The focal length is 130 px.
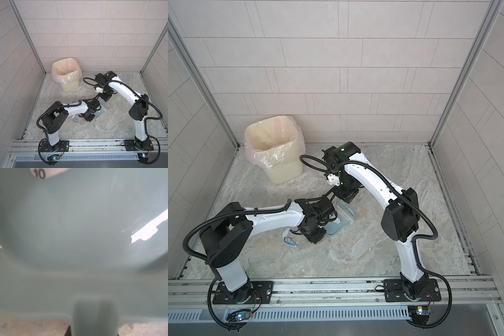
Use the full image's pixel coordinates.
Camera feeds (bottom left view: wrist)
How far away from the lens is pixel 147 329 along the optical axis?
0.095 m

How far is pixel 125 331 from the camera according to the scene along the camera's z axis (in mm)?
97

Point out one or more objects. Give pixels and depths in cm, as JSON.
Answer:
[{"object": "dustpan", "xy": [90, 222], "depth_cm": 6.8}]

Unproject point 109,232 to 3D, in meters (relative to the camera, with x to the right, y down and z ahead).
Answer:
(0.014, -0.010, 0.070)

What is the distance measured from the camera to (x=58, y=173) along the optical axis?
6.0 cm

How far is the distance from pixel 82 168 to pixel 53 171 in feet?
0.044

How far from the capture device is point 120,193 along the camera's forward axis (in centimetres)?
6.1

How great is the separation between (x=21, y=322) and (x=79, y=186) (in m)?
0.095

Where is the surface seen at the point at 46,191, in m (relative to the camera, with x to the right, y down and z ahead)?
(-0.018, -0.028, 0.064)

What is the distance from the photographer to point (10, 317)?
0.305ft

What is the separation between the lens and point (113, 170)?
0.187 ft

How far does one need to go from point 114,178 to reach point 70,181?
21 millimetres

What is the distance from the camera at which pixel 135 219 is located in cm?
6.5

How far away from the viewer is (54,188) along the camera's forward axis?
6.3cm
